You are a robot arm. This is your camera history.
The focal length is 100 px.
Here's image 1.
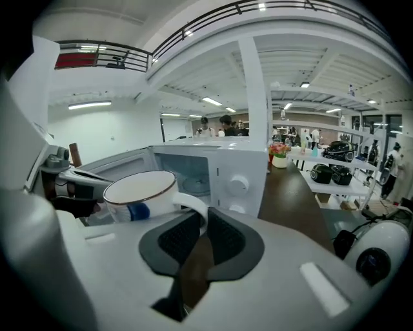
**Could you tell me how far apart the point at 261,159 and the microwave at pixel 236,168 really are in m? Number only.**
0.048

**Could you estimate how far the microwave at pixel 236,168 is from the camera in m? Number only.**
0.180

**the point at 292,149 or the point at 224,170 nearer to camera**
point at 224,170

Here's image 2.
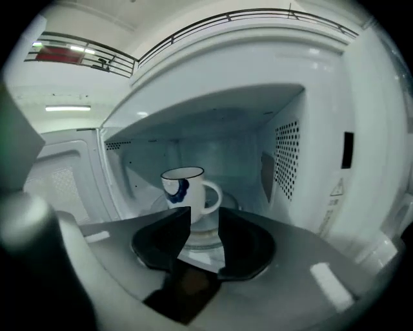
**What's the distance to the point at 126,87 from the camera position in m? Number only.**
1.318

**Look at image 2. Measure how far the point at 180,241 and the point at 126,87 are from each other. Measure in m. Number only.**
2.526

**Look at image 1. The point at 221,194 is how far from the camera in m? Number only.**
0.221

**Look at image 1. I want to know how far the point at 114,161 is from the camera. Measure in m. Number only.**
0.269

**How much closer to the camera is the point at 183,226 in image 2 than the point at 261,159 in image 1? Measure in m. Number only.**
0.071

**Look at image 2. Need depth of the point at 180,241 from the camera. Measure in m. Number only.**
0.075

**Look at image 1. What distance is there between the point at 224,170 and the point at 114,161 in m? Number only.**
0.366

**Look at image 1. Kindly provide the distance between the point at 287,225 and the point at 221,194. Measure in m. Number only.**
0.266

